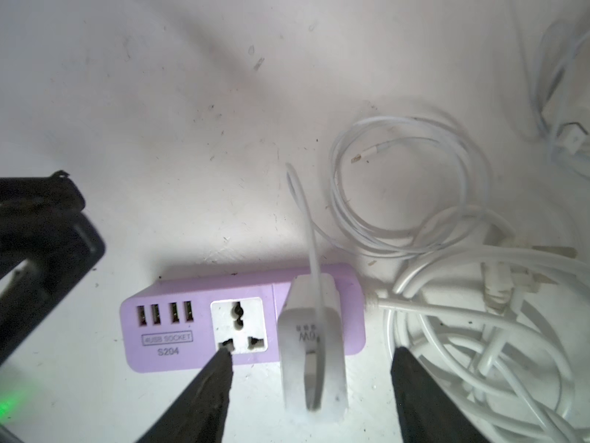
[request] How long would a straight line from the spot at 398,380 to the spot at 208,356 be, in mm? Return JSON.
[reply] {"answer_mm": 126}
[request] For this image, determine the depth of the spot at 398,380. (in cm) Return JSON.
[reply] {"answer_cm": 8.7}
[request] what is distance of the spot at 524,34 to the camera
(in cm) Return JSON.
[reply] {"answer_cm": 15.8}
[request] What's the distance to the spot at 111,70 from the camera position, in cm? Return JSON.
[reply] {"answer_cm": 19.2}
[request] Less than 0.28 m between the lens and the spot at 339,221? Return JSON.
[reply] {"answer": true}
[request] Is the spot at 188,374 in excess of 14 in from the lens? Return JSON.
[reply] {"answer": false}
